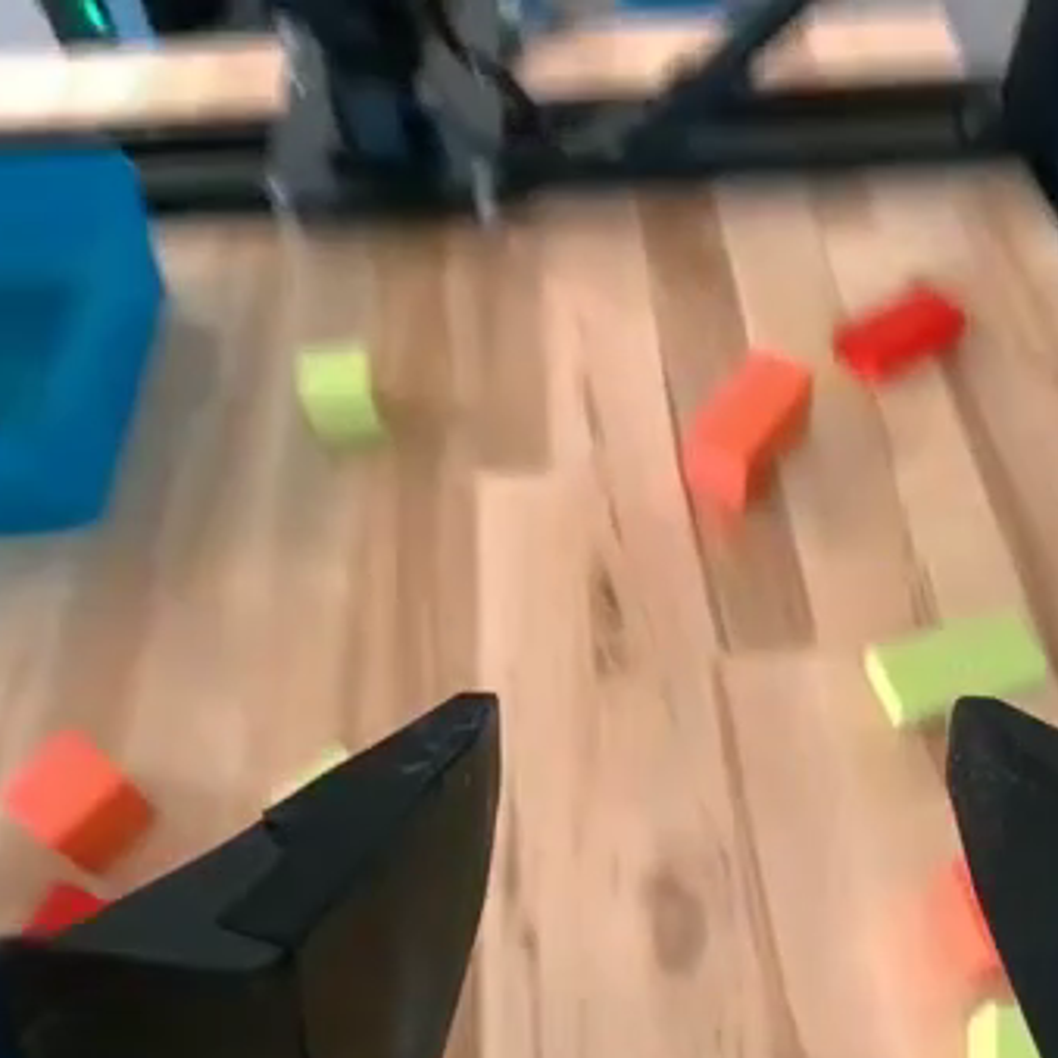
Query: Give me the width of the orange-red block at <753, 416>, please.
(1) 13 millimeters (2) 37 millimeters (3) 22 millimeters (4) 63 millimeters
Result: (2)
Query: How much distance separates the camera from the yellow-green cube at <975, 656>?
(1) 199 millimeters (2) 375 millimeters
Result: (2)
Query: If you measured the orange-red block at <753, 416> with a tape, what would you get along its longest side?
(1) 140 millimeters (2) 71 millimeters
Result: (2)
